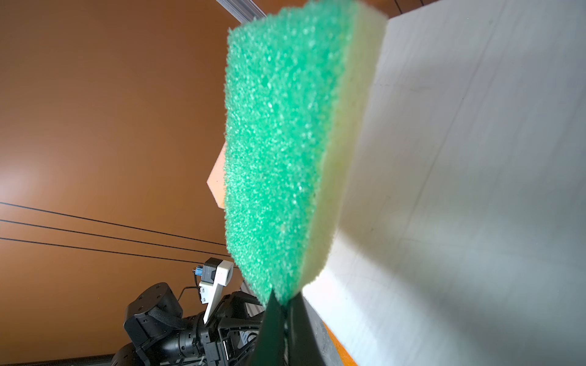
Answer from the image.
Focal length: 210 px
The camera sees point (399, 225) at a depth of 106 millimeters.
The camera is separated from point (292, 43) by 64 millimeters.
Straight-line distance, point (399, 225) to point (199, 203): 624 millimeters.
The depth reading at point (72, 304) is 534 millimeters.
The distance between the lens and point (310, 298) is 132 millimeters.
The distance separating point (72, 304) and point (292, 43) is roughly 807 millimeters.
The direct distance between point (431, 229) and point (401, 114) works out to 66 millimeters.
